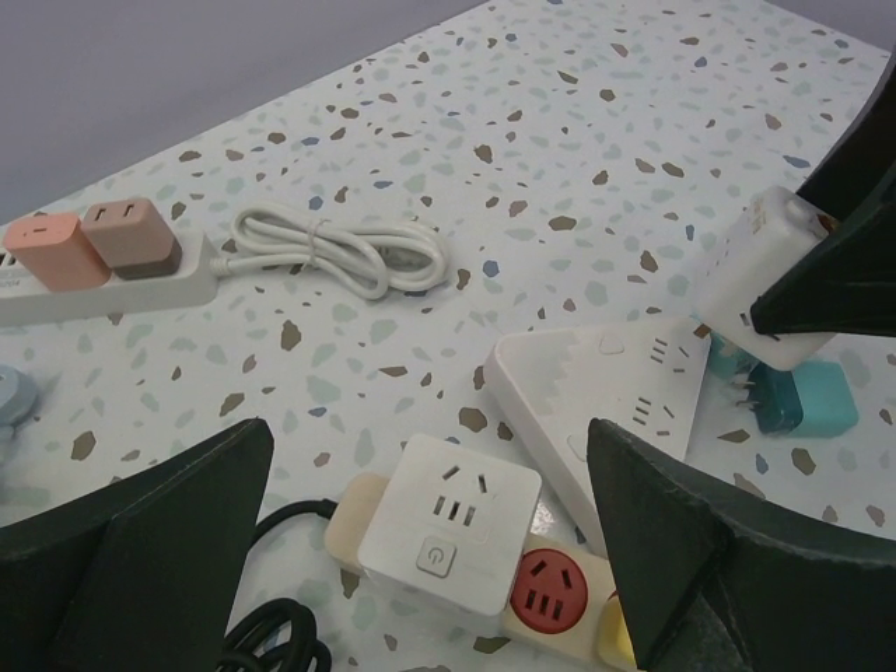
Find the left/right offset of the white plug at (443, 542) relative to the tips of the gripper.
Maybe 3 mm to the right.

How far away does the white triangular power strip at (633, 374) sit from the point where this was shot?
Maybe 304 mm.

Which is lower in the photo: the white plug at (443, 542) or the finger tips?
In the photo, the white plug at (443, 542) appears lower than the finger tips.

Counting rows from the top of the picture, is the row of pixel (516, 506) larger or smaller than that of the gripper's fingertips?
The row number is larger for pixel (516, 506).

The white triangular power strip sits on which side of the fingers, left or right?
From what I can see, right.

